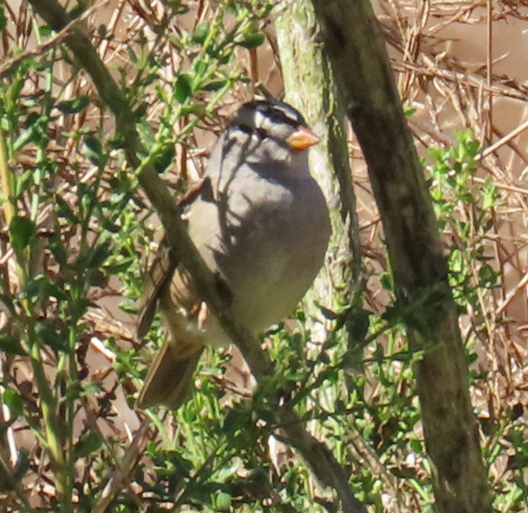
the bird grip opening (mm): 62
